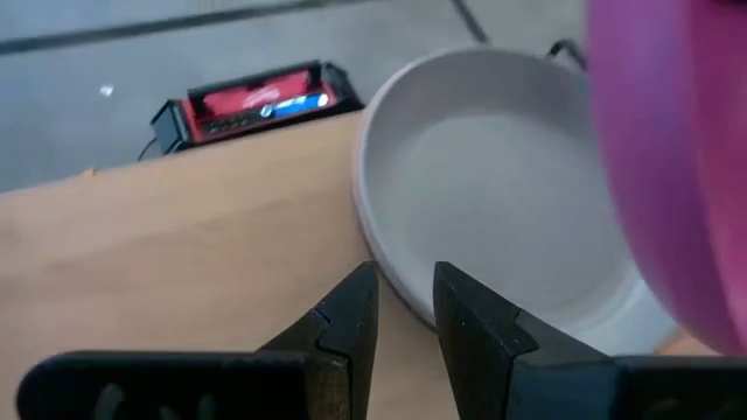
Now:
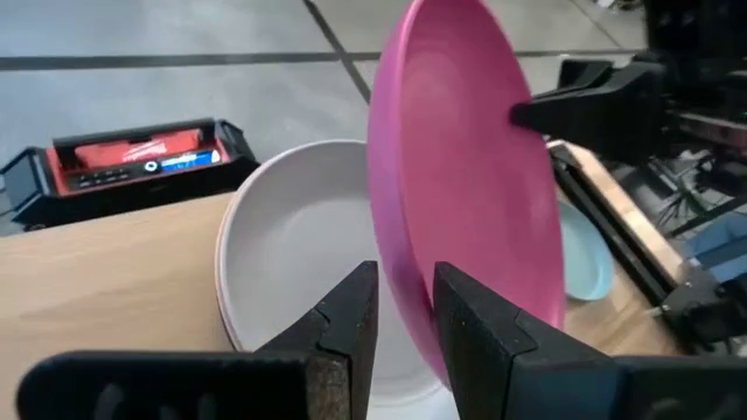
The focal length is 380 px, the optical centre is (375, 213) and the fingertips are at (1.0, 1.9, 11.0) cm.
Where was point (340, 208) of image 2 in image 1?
[466, 124]
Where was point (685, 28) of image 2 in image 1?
out of view
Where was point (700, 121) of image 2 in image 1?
out of view
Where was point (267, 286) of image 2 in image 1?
[402, 204]
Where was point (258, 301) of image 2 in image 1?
[396, 218]
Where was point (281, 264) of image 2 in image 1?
[413, 183]
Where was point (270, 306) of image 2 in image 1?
[407, 224]
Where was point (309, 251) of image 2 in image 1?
[440, 171]
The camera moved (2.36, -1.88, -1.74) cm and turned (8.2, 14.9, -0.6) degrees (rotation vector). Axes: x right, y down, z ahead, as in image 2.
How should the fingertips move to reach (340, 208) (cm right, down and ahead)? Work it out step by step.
Same point in image 1: (466, 124)
Lens distortion: small
With the camera's turn undone = (466, 124) rotated by (-8.2, -14.9, 0.6) degrees = (365, 182)
Shift in y = 182 - 208 = -26 px
Pixels from centre = 182 - 213 = -31 px
Depth = (focal length * move down - pixels from centre * move ahead) / shift = (380 * (-1.88) - (-31) * (-1.74)) / (-26) = (-714.4 - 53.94) / (-26) = -768.34 / (-26) = 29.6 cm
Right of the camera = (x - centre x) * depth / focal length = (340 - 375) * 29.6 / 380 = -2.7 cm
Down from the camera = (y - centre y) * depth / focal length = (208 - 213) * 29.6 / 380 = -0.4 cm
From the fingertips = (right, down, depth) - fingertips = (-2.7, -0.4, 29.6) - (1.0, 1.9, 11.0) = (-3.7, -2.3, 18.6) cm
Between the fingers? no
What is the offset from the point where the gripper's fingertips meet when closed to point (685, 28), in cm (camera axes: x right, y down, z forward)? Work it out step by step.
Same point in image 1: out of view, so can't triangulate
Depth by eye: about 22.7 cm
Right of the camera: about 18.8 cm
Down from the camera: about -11.2 cm
From the fingertips = (right, down, depth) - fingertips = (18.8, -11.2, 22.7) - (1.0, 1.9, 11.0) = (17.8, -13.1, 11.7) cm
Between the fingers? no
